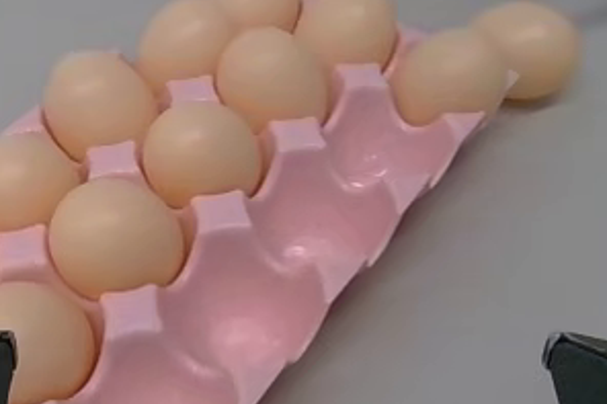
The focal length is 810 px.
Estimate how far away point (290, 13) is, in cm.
32.3
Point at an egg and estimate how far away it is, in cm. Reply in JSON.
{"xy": [115, 238], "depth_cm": 23.7}
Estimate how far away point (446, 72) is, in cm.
28.5
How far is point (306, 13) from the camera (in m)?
0.31
